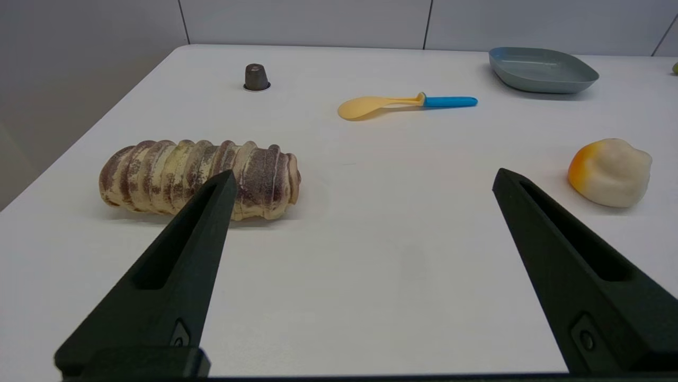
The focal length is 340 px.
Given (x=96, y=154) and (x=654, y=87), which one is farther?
(x=654, y=87)

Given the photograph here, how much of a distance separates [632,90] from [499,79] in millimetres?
184

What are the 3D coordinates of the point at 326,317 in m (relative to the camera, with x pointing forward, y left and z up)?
(0.206, 0.011, -0.074)

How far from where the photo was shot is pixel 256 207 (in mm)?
249

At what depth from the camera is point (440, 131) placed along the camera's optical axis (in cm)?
37.6

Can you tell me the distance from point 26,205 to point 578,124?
55.5 centimetres

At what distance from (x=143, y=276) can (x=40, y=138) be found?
852 mm

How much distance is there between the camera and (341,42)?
0.574 meters

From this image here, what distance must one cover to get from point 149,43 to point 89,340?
2.125 ft

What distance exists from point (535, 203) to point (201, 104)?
401 millimetres

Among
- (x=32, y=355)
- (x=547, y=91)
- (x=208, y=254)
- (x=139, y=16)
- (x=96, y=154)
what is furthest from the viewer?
(x=139, y=16)

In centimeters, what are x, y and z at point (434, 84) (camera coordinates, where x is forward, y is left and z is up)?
(47.1, -12.4, 15.3)

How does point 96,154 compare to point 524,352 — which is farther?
point 96,154

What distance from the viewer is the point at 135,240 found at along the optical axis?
24.7 cm

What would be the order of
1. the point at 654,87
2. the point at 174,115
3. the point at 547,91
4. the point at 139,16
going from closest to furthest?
1. the point at 174,115
2. the point at 547,91
3. the point at 654,87
4. the point at 139,16

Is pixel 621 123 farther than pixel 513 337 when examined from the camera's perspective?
Yes

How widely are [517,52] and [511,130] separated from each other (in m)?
0.226

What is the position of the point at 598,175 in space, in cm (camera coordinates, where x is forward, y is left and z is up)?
(28.3, -21.3, 1.6)

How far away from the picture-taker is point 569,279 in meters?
0.080

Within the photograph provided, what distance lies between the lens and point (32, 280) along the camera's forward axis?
21.9 centimetres

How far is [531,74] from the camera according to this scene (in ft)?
1.657

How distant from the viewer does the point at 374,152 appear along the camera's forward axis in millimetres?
342

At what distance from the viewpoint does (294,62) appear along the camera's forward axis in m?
0.518
